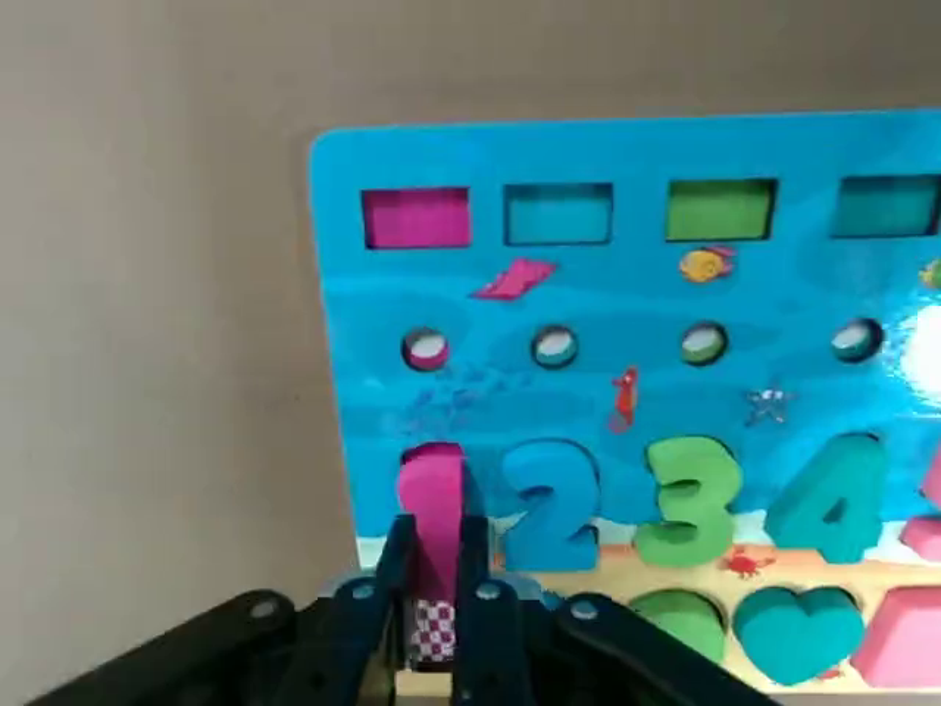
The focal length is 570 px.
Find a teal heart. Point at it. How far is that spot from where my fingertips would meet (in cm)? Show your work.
Where the fingertips would meet: at (443, 546), depth ≈ 15.6 cm
Teal heart: at (791, 633), depth ≈ 16.7 cm
Forward = object depth - fingertip depth = 16.7 - 15.6 = 1.1 cm
Right of the fingertips ≈ 10.3 cm
Down from the fingertips ≈ 3.0 cm
Distance = √(forward² + right² + down²) = √(1.1² + 10.3² + 3.0²) = 10.8 cm
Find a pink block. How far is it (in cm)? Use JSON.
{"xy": [900, 655], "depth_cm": 17.2}
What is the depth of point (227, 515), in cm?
17.0
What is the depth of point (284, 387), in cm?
15.4
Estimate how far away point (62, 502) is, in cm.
16.9
